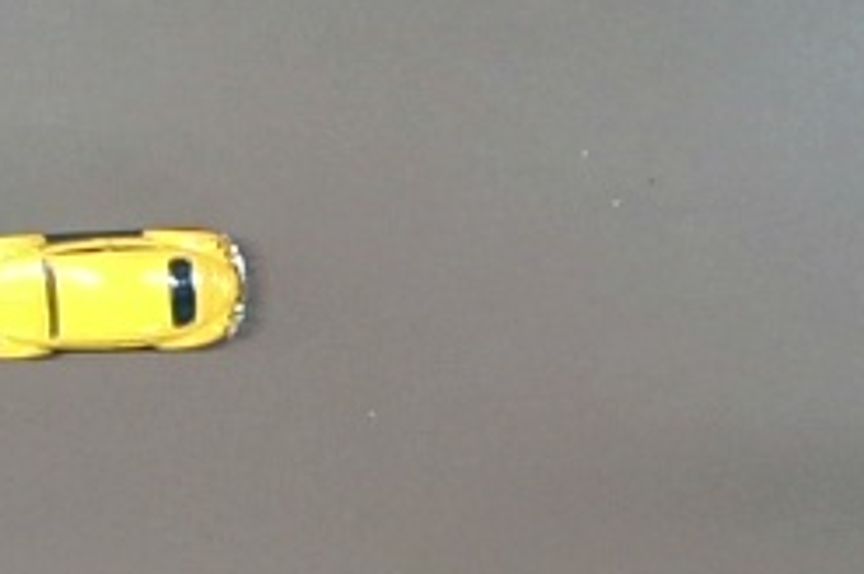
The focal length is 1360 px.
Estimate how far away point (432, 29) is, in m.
0.52
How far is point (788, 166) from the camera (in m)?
0.53
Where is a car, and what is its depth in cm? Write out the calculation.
Pixel: (89, 292)
Edge pixels: (97, 231), (103, 350)
Span in pixels = sqrt((103 - 97)**2 + (350 - 231)**2) = 119 px
Actual span ~ 4.6 cm
Depth = focal length * actual span / span in pixels = 1360 * 4.6 / 119 = 52.6 cm
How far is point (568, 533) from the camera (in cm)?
56.7
